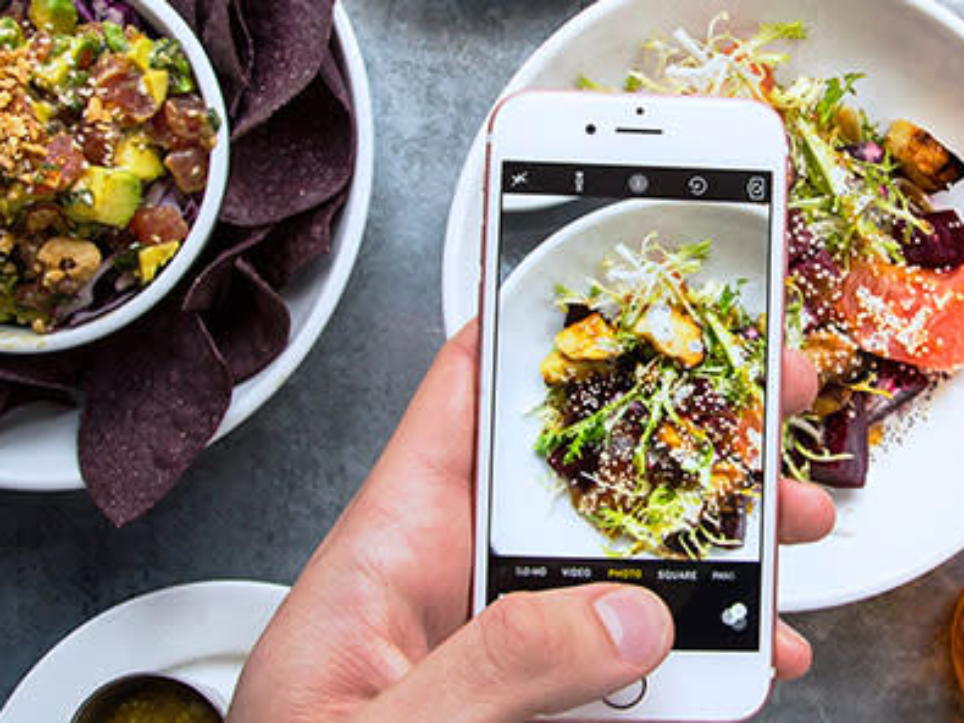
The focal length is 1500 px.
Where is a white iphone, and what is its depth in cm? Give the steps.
Location: (638, 374)
Endpoints: (618, 96), (662, 716)
Size in the image = sqrt((662 - 618)^2 + (716 - 96)^2) = 622 px
Actual size: about 14.2 cm
Distance from the camera = focal length * actual size / size in the image = 1500 * 14.2 / 622 = 34.2 cm
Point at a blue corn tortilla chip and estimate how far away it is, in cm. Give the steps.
Location: (150, 411)
Endpoints: (111, 521), (186, 313)
Size in the image = sqrt((186 - 111)^2 + (521 - 313)^2) = 221 px
Actual size: about 5.6 cm
Distance from the camera = focal length * actual size / size in the image = 1500 * 5.6 / 221 = 38.0 cm
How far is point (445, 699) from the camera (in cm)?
28.7
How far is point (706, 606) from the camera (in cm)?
33.1
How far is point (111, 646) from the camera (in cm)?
40.4
